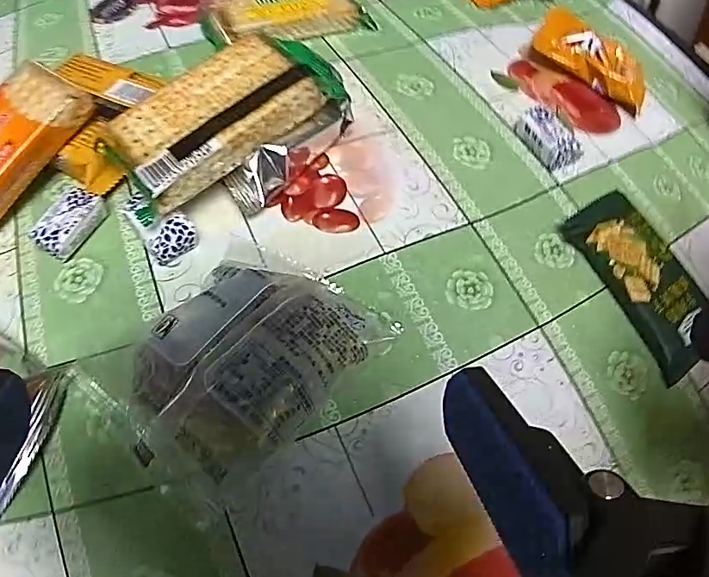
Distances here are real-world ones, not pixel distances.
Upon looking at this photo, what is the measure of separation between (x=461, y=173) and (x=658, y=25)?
0.282m

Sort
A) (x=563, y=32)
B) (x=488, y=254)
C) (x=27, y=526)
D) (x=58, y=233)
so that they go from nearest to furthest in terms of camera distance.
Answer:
1. (x=27, y=526)
2. (x=58, y=233)
3. (x=488, y=254)
4. (x=563, y=32)

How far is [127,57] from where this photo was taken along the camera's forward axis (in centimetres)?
29.2

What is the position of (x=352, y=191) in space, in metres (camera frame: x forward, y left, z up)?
(0.246, 0.000, 0.045)

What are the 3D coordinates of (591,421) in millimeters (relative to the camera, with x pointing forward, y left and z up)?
(197, -98, -55)

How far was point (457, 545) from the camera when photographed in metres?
0.169

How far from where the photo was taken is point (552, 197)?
25.7 cm

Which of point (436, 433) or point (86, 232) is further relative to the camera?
point (86, 232)

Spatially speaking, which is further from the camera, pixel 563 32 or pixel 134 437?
pixel 563 32

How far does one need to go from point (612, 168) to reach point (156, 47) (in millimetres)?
291

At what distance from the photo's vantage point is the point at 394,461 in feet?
0.602

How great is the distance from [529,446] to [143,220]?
0.175 meters

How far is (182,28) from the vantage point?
1.029ft

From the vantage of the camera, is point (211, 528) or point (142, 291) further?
point (142, 291)

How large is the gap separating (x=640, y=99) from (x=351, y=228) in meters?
0.228

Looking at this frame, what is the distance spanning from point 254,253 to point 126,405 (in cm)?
8.4

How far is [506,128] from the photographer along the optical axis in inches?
11.09

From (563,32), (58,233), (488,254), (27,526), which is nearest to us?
(27,526)

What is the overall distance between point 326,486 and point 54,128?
0.194 m

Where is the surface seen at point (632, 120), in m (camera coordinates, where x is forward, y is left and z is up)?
(0.301, -0.187, 0.099)

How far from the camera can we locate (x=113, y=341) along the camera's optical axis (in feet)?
0.641

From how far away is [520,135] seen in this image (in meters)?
0.276

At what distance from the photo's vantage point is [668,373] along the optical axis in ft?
0.677
